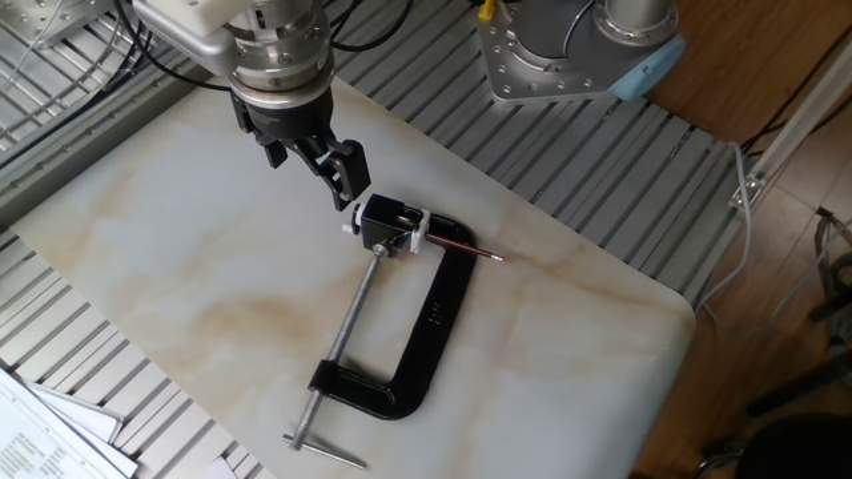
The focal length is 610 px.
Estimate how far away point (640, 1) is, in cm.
77.5
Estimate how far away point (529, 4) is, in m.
0.939
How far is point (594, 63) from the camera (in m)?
0.901
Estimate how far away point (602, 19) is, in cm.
84.3
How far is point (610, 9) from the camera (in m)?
0.819
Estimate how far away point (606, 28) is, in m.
0.839
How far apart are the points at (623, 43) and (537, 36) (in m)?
0.171
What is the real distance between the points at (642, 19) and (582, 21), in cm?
11.2
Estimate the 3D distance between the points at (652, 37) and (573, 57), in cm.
13.7
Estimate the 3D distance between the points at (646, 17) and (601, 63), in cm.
10.4
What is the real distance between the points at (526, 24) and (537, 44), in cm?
3.5
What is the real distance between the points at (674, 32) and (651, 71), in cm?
5.7
